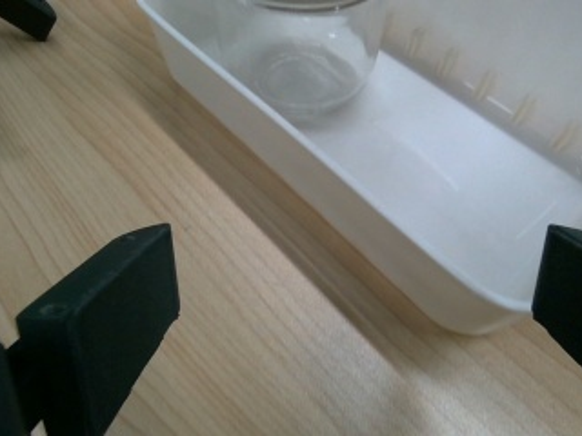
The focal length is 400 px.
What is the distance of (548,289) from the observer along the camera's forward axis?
0.277 feet

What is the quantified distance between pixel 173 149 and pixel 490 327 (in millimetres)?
165

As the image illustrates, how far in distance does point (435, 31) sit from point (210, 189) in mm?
156

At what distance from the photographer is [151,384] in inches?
5.71

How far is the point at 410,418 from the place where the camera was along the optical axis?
0.137 metres

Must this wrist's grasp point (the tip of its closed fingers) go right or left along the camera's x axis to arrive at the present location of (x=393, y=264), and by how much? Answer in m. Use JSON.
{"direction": "right", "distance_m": 0.021}

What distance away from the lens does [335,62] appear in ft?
0.588

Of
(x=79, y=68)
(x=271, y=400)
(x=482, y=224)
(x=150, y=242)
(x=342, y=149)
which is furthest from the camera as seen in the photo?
(x=79, y=68)

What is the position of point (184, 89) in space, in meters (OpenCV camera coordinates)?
(-0.060, -0.073, 0.230)

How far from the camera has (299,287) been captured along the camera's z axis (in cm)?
16.5

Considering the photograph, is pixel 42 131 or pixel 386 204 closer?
pixel 386 204

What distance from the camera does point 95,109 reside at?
221 millimetres

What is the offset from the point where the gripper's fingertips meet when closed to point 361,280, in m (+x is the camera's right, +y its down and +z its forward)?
(0.013, 0.020, 0.054)

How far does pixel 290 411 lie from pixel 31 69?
0.237 meters

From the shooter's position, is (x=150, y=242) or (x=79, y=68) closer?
(x=150, y=242)

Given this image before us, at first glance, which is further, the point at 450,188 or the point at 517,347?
the point at 450,188

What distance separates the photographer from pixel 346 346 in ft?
0.496

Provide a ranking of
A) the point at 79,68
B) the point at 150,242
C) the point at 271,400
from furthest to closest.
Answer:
the point at 79,68 → the point at 271,400 → the point at 150,242

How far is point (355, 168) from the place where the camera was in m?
0.196

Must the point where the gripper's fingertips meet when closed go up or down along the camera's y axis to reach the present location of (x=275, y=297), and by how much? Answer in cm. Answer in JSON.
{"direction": "down", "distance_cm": 2.6}

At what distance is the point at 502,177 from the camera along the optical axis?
0.193 metres

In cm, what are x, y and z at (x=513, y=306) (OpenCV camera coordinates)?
(6.3, 2.5, 10.8)

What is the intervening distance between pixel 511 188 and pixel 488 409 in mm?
107

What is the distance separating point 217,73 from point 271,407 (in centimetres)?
12.8

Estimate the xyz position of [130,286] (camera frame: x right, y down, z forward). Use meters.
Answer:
(-0.029, 0.012, 0.074)

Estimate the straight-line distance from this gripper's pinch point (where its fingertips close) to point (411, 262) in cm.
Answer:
3.1

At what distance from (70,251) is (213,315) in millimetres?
70
